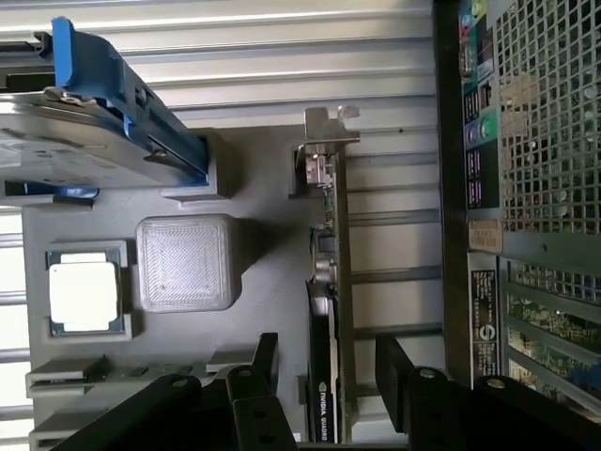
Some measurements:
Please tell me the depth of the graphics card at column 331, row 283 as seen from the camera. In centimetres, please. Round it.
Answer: 17 cm
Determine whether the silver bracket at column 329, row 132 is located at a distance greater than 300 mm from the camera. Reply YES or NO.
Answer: NO
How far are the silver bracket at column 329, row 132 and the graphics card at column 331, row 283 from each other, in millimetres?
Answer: 74 mm
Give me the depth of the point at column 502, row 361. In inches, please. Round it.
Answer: 9 in
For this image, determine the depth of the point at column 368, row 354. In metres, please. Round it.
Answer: 0.25 m
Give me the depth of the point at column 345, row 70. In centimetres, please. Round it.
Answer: 25 cm
